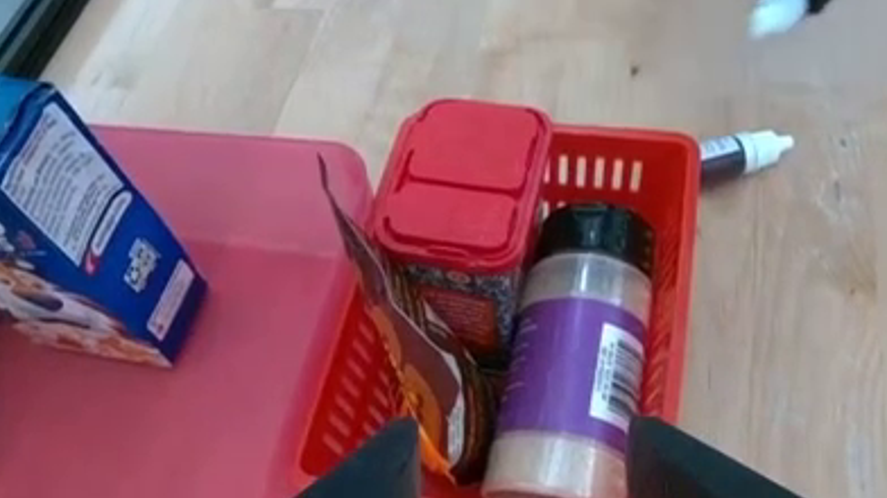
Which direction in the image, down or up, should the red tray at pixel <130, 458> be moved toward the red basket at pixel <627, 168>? up
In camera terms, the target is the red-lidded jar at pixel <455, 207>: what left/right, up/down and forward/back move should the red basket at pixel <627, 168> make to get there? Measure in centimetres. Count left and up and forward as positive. (6.6, -2.2, -4.8)
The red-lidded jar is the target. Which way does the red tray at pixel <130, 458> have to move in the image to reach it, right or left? right
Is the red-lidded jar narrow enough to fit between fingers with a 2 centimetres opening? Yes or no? no
